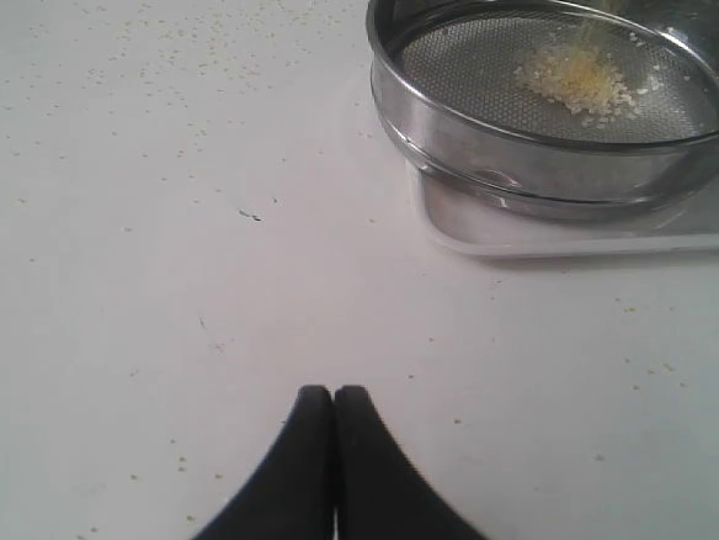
what's the in-plane offset to the sieve located at (534, 163) from the tool tip's line

Translate 91 mm to the right and 21 mm up.

Is the white tray located at (470, 227) further left than the gripper is? Return a boolean.

false

Approach-axis distance from fingertips to the sieve located at (534, 163), please.

166 mm along the approach axis.

